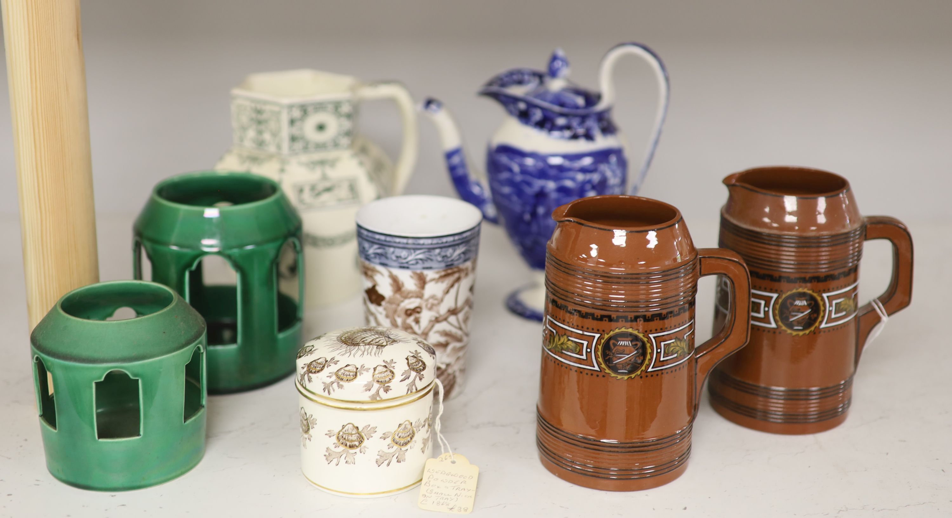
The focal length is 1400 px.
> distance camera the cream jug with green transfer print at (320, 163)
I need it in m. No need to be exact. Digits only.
1.14
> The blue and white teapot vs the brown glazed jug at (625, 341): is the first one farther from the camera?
Yes.
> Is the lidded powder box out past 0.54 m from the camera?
Yes.
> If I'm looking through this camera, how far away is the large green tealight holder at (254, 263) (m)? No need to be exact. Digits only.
0.97
